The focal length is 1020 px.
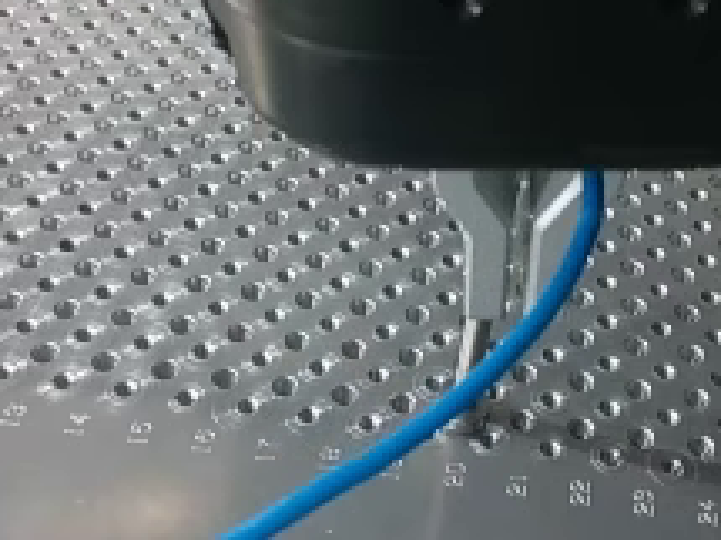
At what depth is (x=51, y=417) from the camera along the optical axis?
1.085ft

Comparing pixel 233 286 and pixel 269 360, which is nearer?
pixel 269 360

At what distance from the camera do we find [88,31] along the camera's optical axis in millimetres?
480

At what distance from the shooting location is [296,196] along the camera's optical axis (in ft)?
1.337

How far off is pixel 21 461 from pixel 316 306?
10.8 cm

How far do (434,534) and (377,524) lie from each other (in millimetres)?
17

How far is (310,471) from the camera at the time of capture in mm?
320

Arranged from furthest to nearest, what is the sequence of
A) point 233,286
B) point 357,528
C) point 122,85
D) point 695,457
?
point 122,85 → point 233,286 → point 695,457 → point 357,528

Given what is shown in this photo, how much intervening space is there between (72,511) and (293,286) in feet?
0.360

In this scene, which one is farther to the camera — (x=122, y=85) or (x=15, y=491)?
(x=122, y=85)

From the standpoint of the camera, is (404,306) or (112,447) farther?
(404,306)

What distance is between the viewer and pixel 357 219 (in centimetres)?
40.0

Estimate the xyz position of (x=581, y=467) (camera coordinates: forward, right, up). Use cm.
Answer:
(32.4, 7.1, -6.4)

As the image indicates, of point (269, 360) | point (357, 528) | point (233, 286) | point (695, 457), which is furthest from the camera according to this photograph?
point (233, 286)

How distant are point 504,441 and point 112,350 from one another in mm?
134

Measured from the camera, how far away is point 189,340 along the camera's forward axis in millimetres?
355

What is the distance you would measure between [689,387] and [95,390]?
200 millimetres

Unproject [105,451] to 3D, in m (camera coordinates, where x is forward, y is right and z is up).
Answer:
(0.323, -0.078, -0.056)

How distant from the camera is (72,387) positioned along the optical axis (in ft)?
1.113

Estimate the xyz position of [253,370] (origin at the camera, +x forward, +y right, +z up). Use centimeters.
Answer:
(34.7, -3.6, -3.4)

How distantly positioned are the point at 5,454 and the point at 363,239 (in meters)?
0.146

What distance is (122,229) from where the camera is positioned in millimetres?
391

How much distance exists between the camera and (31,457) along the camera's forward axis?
1.052 feet
